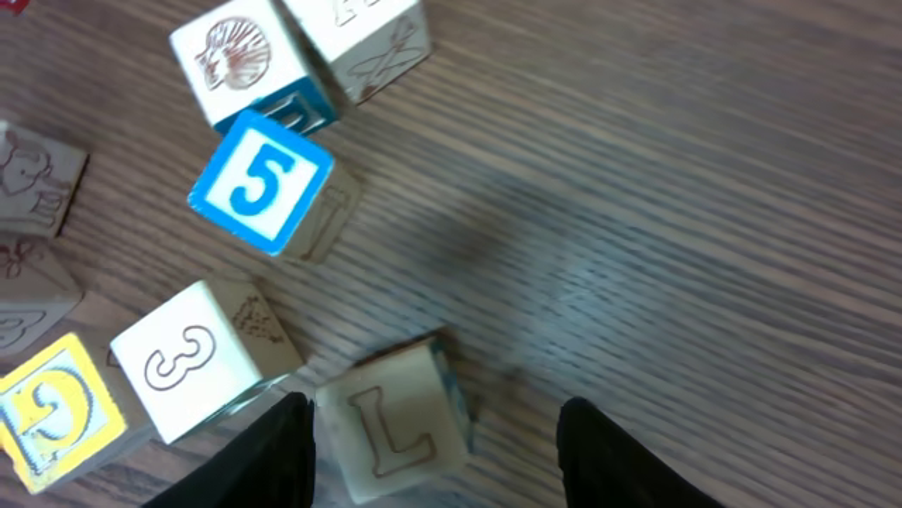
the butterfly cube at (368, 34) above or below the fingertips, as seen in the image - above
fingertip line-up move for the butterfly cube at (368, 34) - left by 2.1 centimeters, then up by 7.3 centimeters
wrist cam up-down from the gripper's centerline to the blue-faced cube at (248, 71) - up by 6.5 centimeters
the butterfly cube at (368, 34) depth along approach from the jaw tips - 6.3 centimeters
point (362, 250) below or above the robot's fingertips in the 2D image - above
